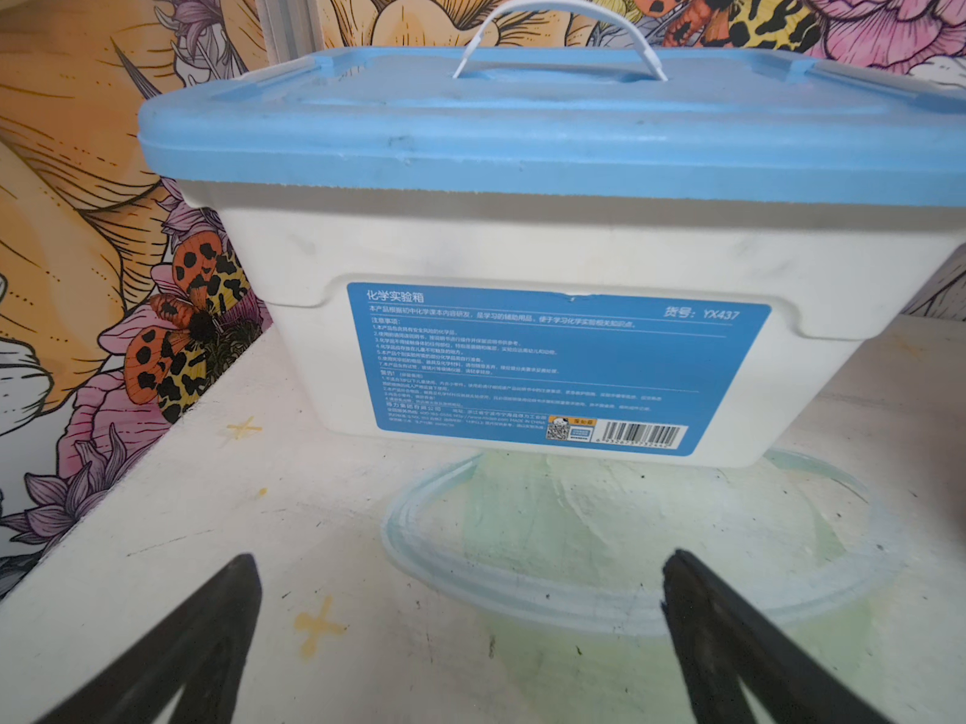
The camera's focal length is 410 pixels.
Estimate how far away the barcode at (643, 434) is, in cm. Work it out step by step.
Real span ≈ 4.6 cm
Edge pixels: (596, 431), (681, 437)
Span in the image = sqrt((681 - 596)^2 + (437 - 431)^2) = 85 px
Distance = focal length * real span / span in the image = 410 * 4.6 / 85 = 22.2 cm
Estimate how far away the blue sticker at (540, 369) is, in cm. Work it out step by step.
Real span ≈ 17.6 cm
Edge pixels: (363, 359), (732, 380)
Span in the image = sqrt((732 - 363)^2 + (380 - 359)^2) = 370 px
Distance = focal length * real span / span in the image = 410 * 17.6 / 370 = 19.5 cm
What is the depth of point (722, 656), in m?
0.077
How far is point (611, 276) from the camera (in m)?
0.158
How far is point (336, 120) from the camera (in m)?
0.125
